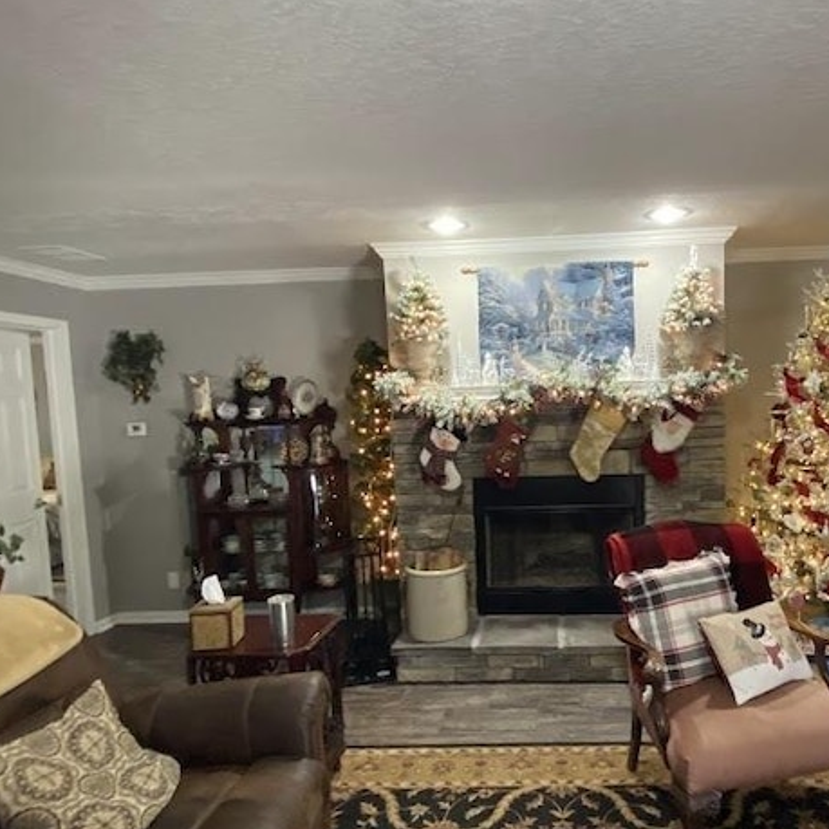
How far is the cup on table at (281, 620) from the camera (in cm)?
315.4
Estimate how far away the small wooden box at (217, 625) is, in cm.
305.7
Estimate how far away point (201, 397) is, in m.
4.98
